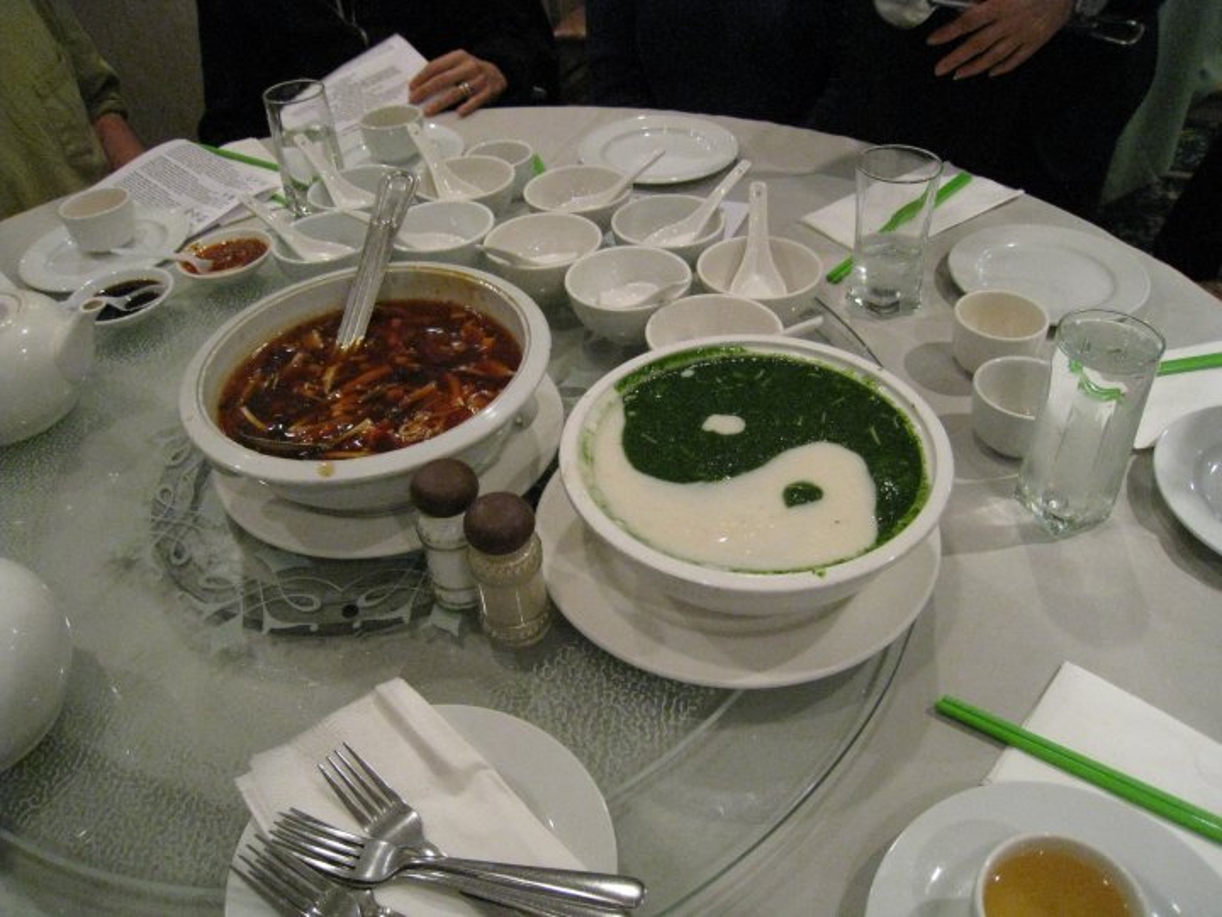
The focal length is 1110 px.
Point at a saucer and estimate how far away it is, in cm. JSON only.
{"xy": [710, 632], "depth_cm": 65.5}
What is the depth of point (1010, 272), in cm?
98.6
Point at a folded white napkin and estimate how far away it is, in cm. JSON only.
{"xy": [414, 775], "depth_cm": 58.5}
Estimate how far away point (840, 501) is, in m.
0.648
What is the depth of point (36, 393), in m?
0.866
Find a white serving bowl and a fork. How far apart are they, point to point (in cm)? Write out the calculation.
White serving bowl: pixel (737, 581), depth ≈ 59.3 cm
Fork: pixel (442, 870), depth ≈ 53.9 cm
Difference in the image plane ≈ 20.1 cm
Depth difference = 59.3 - 53.9 = 5.4 cm
Total distance = √(difference in the image plane² + depth difference²) = √(20.1² + 5.4²) = 20.8 cm
